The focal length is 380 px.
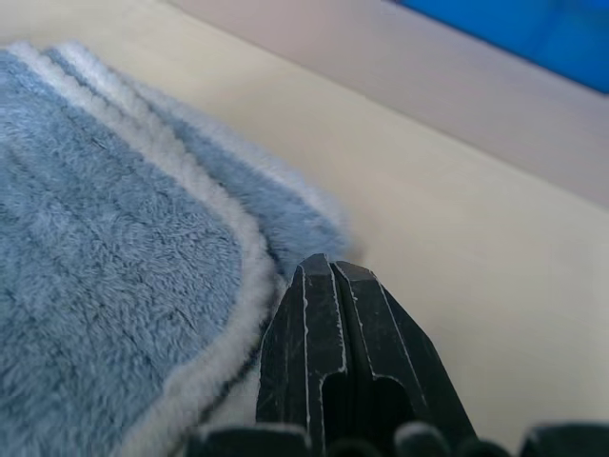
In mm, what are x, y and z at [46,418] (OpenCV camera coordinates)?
(-51, 38, 74)

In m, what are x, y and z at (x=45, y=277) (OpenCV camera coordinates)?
(-0.063, 0.012, 0.091)

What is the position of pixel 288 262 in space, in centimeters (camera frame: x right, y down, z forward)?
(-0.3, 0.9, 10.1)

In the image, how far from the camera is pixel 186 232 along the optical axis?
3.99 inches

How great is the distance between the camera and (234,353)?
0.273ft

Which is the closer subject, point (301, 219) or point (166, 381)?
point (166, 381)

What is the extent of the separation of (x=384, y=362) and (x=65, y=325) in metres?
0.072

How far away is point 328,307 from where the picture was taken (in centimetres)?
6.9

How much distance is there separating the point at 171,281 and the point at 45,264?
0.106ft

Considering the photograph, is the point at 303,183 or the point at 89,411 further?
the point at 303,183

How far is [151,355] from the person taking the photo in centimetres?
8.3

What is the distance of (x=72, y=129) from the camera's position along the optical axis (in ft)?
0.397

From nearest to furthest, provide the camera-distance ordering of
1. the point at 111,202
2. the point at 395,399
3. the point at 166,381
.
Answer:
the point at 395,399 < the point at 166,381 < the point at 111,202

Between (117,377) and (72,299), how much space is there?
0.023 meters

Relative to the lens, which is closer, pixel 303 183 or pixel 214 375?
pixel 214 375

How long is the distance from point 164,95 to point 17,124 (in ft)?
0.156

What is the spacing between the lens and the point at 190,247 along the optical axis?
0.099 metres

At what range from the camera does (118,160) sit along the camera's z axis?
115 mm

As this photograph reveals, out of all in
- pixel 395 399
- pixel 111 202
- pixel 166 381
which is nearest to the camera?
pixel 395 399

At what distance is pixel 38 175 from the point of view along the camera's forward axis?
10.8 cm

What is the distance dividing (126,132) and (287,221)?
6.3 centimetres

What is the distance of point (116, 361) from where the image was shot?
0.082 m

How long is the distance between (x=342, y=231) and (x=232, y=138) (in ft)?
0.166
